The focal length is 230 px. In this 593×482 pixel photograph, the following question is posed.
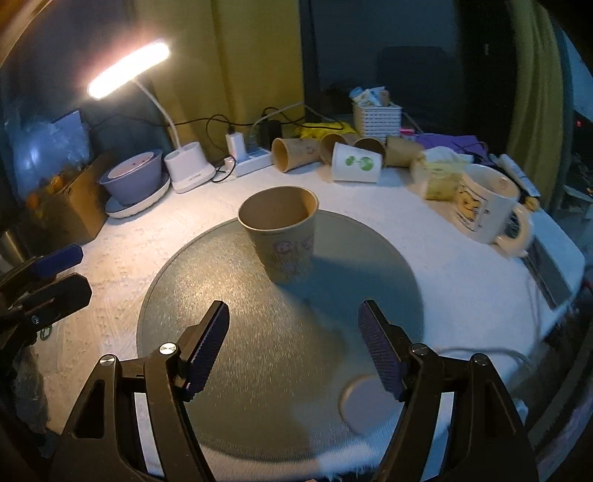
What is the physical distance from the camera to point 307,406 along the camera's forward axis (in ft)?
0.471

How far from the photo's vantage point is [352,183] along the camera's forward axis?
1.279ft

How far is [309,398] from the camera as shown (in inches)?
5.85

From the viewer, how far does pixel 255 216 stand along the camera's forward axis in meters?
0.220

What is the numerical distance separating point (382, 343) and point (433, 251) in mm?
218

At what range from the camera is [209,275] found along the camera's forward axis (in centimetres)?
25.9

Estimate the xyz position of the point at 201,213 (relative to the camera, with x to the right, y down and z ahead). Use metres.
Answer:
(-0.158, -0.051, 0.369)

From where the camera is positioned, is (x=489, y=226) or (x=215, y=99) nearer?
(x=489, y=226)

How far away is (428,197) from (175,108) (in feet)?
1.723

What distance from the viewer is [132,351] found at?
0.603 ft

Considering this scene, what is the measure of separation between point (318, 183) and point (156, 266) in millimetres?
303

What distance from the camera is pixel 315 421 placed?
0.133 meters

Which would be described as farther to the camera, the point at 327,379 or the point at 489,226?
the point at 489,226

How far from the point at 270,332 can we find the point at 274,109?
18.00 inches

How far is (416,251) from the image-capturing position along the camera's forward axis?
0.832ft

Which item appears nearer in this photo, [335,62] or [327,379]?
[327,379]

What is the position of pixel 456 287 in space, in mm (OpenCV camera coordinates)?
(182, 49, 205)
